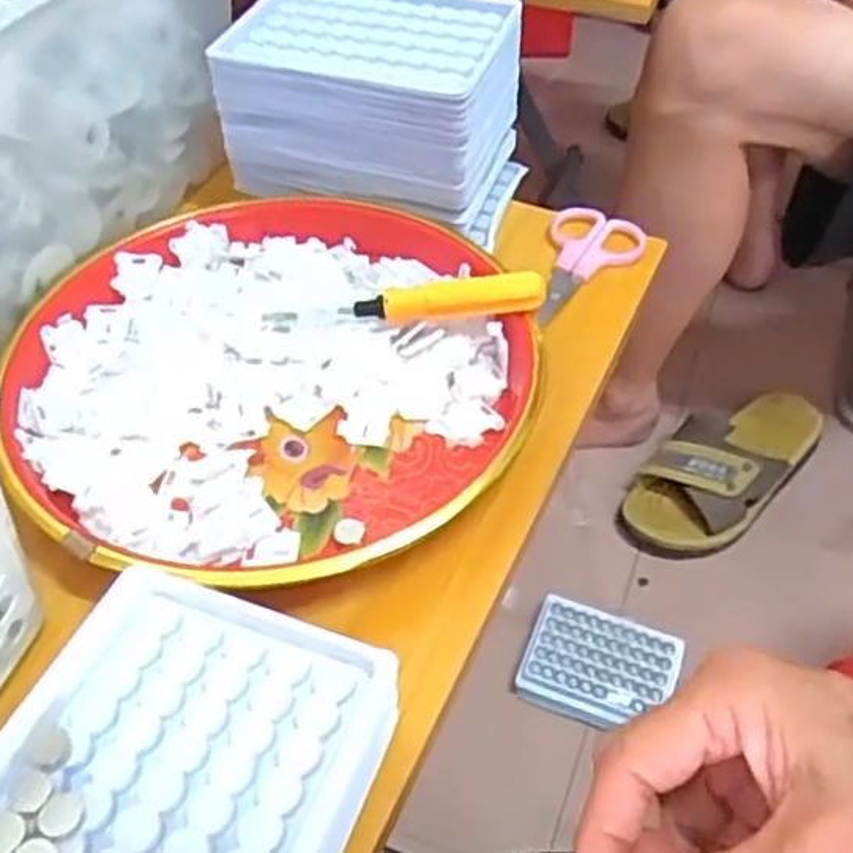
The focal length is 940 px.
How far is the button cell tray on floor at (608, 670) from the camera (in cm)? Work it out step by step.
Edge pixels: (526, 639), (673, 693)
True span ≈ 14.1 cm
Span in pixels = sqrt((673 - 526)^2 + (693 - 639)^2) = 157 px
Distance from the camera = focal length * true span / span in pixels = 940 * 14.1 / 157 = 84.4 cm
